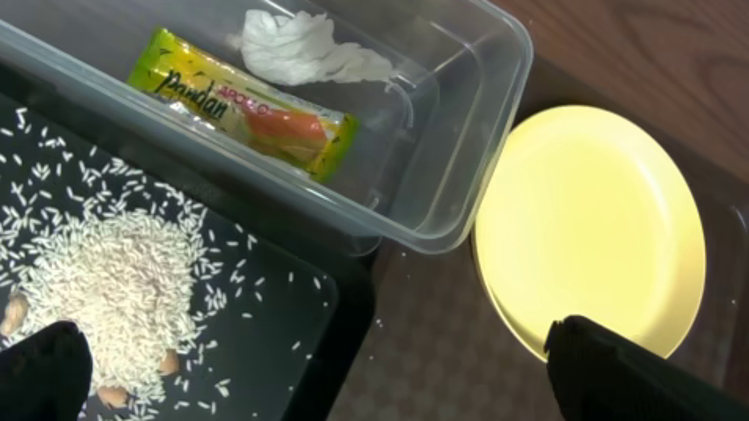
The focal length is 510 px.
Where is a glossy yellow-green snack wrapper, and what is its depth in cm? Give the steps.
Location: (244, 106)
Opposite edges: (142, 53), (343, 154)
Size in pixels = sqrt((343 - 142)^2 + (154 - 53)^2) = 225 px
Real size ≈ 13.3 cm
Depth = focal length * real size / size in pixels = 510 * 13.3 / 225 = 30.1 cm
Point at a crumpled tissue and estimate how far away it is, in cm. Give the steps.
Location: (303, 47)
Opposite edges: (239, 46), (374, 51)
Size in pixels = sqrt((374 - 239)^2 + (51 - 46)^2) = 135 px
Real size ≈ 8.5 cm
Depth = focal length * real size / size in pixels = 510 * 8.5 / 135 = 32.1 cm
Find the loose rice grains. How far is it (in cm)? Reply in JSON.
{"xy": [107, 281], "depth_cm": 28.5}
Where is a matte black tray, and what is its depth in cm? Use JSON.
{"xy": [327, 338], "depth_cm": 30.8}
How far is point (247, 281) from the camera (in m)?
0.305
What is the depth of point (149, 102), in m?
0.213
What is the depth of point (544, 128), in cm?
36.3
